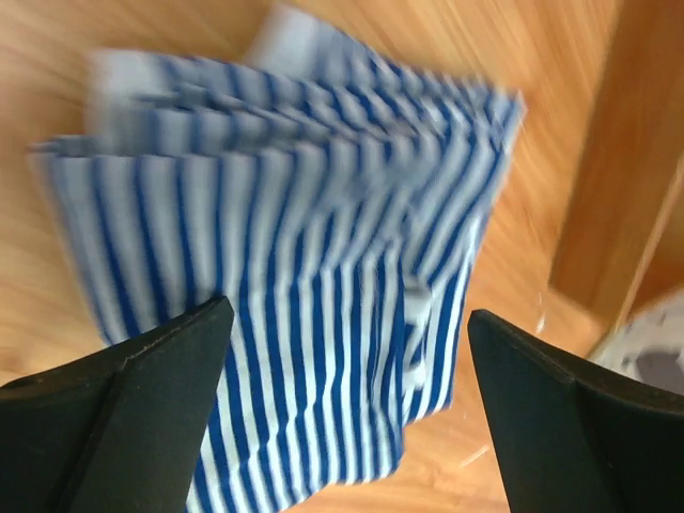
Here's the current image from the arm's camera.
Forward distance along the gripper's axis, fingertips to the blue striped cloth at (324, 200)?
Close to 2.7 centimeters.
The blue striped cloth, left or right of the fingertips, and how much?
Best guess: 0.8 centimeters to the left.
